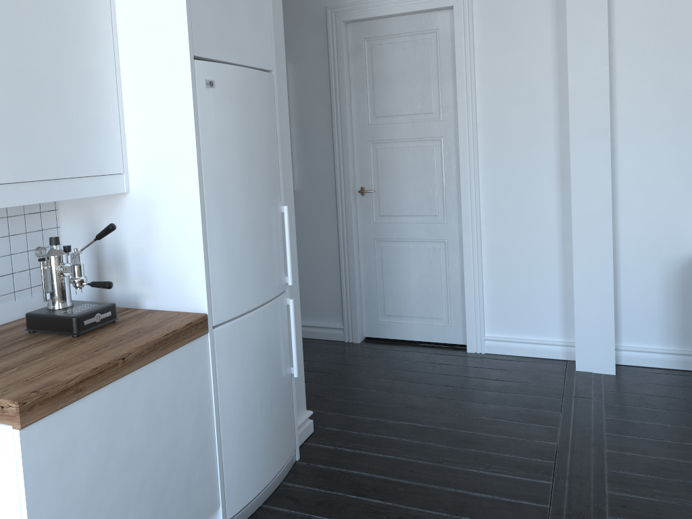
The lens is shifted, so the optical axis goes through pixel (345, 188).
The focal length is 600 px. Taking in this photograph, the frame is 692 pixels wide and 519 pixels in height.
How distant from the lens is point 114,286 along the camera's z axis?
2.34 meters

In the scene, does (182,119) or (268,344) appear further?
(268,344)

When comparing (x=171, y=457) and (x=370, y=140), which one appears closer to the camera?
(x=171, y=457)

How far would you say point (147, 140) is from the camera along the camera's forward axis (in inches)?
87.3

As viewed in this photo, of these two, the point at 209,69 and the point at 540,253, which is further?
the point at 540,253

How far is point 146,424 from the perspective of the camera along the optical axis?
1881mm

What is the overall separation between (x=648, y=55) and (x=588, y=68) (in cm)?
39

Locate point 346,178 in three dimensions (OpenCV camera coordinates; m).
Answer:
(0.00, -0.08, 4.34)

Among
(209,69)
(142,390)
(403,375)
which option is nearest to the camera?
(142,390)

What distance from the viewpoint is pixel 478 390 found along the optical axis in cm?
348

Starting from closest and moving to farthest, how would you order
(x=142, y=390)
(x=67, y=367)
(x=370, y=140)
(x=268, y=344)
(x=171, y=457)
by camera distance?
(x=67, y=367), (x=142, y=390), (x=171, y=457), (x=268, y=344), (x=370, y=140)

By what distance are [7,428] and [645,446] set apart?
8.67 ft

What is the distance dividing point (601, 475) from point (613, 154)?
1.91 meters

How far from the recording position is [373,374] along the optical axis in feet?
12.5

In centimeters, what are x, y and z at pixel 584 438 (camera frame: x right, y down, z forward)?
(115, 120, 285)

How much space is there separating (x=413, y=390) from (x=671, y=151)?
2.09 m

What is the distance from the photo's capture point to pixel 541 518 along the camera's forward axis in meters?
2.28

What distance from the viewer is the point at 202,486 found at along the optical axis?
2134 millimetres

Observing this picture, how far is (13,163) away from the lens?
1816 millimetres

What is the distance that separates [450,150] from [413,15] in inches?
38.1

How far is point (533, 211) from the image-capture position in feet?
12.7

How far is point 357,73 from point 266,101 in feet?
6.08

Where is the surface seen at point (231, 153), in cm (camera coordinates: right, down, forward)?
(-44, -14, 231)
